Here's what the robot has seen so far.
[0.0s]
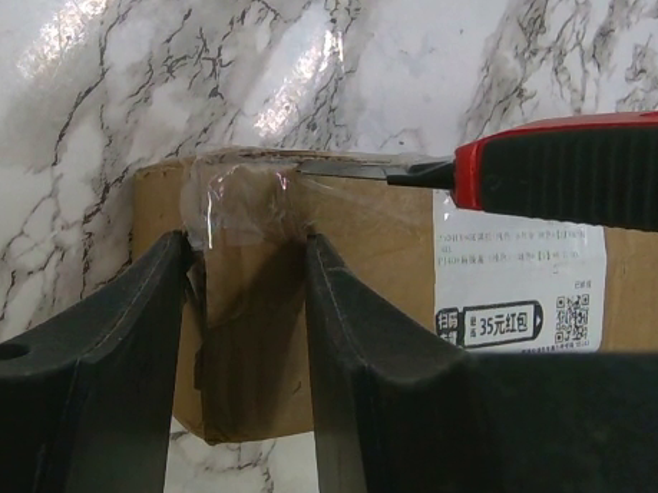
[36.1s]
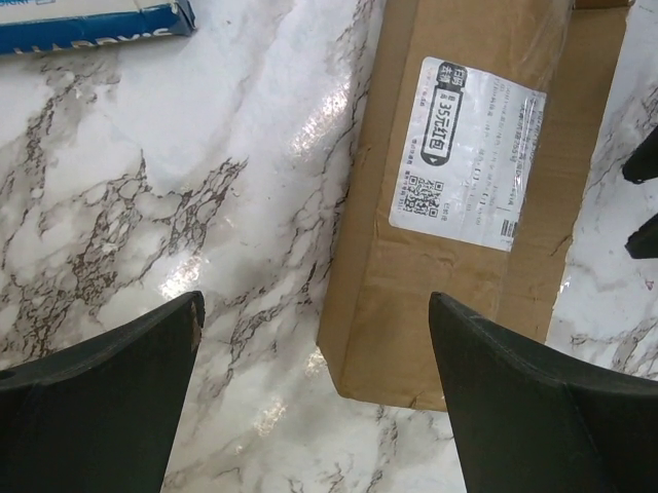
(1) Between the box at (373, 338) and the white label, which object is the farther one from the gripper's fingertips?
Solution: the white label
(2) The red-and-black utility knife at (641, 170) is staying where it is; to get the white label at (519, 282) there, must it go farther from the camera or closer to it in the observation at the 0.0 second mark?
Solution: closer
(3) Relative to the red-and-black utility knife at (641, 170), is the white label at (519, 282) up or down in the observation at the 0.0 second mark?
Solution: down
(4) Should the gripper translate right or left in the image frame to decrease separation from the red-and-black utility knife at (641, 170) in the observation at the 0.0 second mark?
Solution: right
